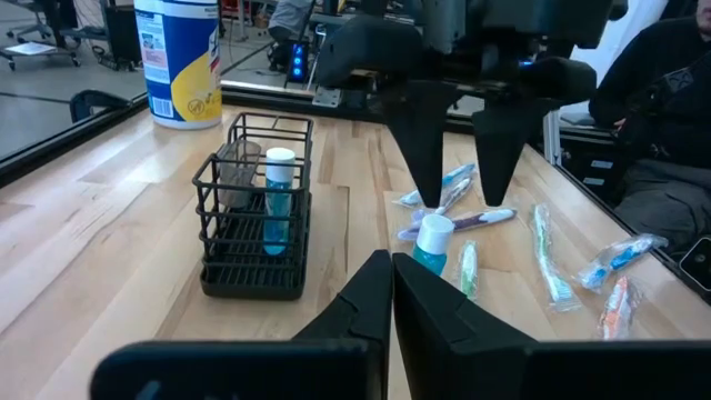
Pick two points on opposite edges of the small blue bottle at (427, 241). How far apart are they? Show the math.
Real span ≈ 2.2 cm
Opposite edges: (416, 238), (446, 247)
Apparent span = √((446 - 416)² + (247 - 238)²) = 31 px
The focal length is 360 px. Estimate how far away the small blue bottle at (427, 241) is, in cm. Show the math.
Distance = focal length · real span / apparent span = 360 · 2.2 / 31 = 25.5 cm
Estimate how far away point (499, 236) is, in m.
0.446
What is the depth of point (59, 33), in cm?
335.4
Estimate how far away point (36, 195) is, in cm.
39.0
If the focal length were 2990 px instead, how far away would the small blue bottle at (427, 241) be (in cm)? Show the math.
Distance = focal length · real span / apparent span = 2990 · 2.2 / 31 = 212.2 cm
